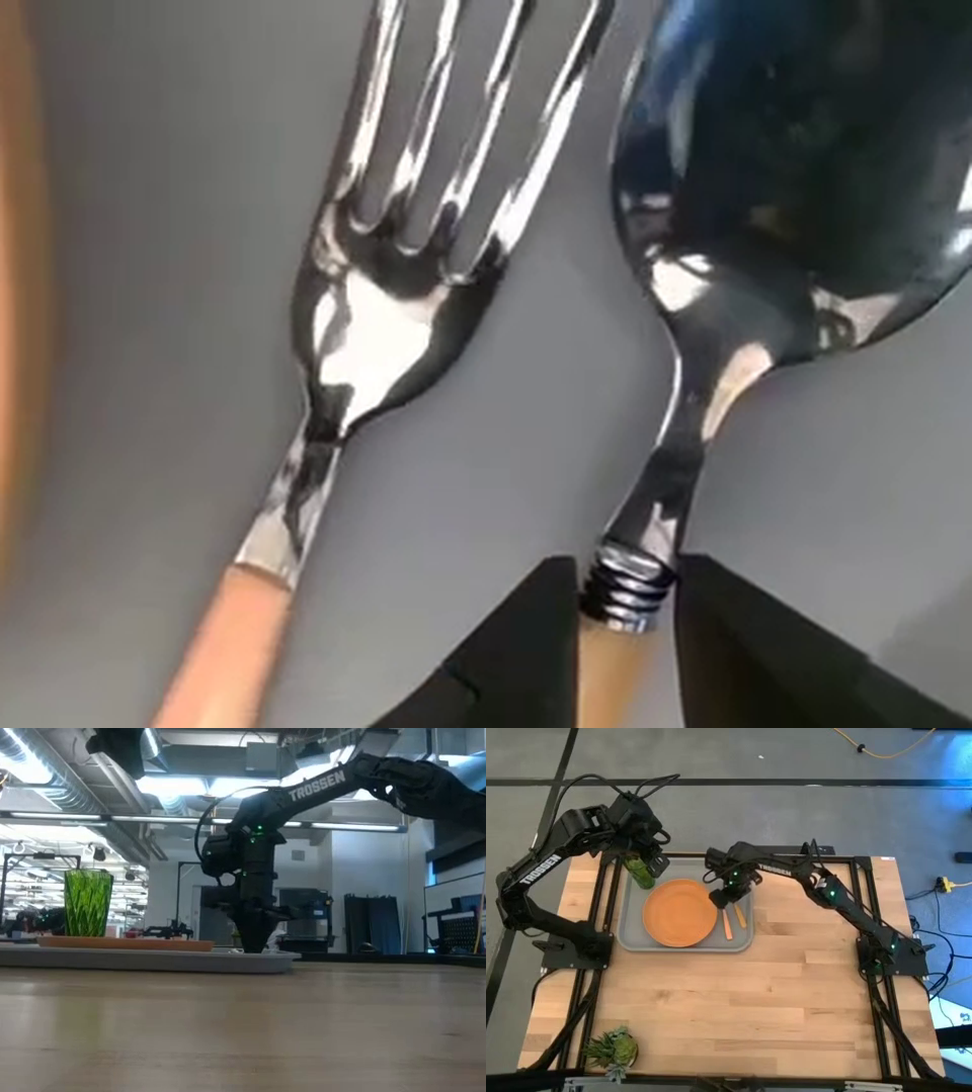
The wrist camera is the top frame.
Right now, the spoon at x=856, y=153 is 6.0 centimetres from the gripper tips.
Right now, the metal collar at x=625, y=587 is 0.6 centimetres from the gripper tips.
Right now, the fork at x=373, y=280 is 5.2 centimetres from the gripper tips.
